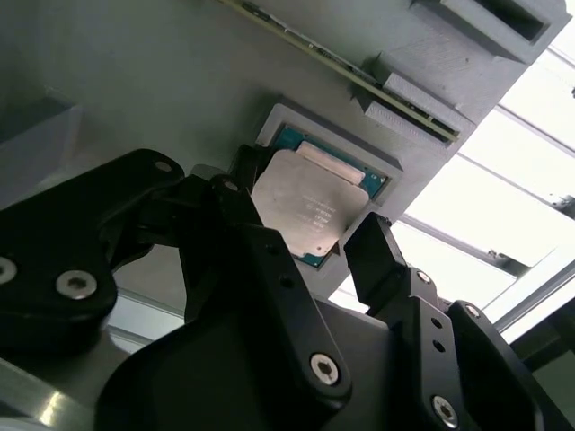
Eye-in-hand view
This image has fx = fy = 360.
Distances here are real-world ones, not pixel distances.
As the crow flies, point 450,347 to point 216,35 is 0.123 m.
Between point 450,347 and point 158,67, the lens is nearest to point 450,347.
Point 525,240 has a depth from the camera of 0.176 m.
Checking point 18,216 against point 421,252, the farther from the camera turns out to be point 421,252.
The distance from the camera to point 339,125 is 0.141 m.
